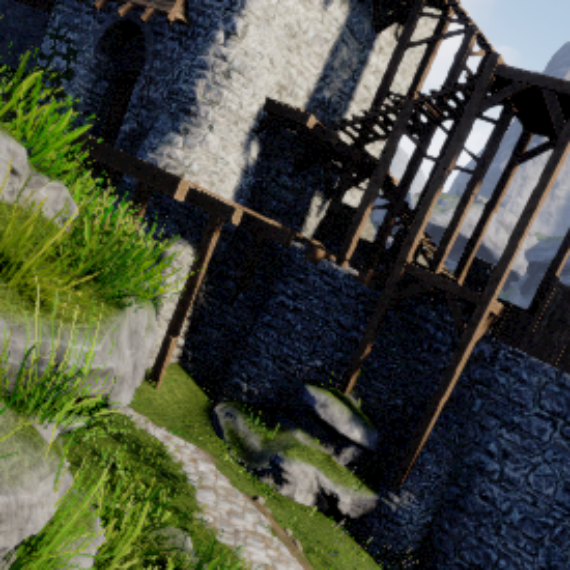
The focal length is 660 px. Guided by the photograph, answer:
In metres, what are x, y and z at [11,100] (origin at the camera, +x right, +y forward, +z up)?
(-2.50, 7.00, 1.60)

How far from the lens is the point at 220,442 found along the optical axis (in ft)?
64.8

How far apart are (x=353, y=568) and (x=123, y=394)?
11.5 metres

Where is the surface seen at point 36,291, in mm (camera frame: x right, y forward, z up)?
(-1705, 4915, -99)

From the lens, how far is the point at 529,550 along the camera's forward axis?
55.2 feet

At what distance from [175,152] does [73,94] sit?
245 inches

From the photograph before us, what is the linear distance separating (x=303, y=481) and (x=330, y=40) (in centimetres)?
1536

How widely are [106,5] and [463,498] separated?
68.2ft

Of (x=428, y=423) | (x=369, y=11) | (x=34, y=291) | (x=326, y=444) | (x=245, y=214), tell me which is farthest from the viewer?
(x=369, y=11)

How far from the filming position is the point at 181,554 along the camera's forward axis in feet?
19.8

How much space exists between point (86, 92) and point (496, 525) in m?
20.6

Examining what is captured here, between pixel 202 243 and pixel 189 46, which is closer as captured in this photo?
pixel 202 243

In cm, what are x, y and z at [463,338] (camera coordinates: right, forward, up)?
(499, 1819, -156)

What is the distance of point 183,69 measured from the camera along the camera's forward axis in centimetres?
2321

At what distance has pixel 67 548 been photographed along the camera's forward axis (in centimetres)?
430

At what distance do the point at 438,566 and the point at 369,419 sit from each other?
16.1 feet

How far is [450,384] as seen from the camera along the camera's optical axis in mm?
18114

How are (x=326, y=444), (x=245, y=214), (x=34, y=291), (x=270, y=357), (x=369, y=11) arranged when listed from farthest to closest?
(x=369, y=11) > (x=245, y=214) > (x=270, y=357) > (x=326, y=444) > (x=34, y=291)

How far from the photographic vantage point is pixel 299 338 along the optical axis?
70.0 ft

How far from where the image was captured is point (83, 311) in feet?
17.6

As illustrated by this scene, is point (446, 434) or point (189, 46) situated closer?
point (446, 434)

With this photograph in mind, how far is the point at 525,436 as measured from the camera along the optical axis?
696 inches

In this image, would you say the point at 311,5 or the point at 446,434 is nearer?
the point at 446,434
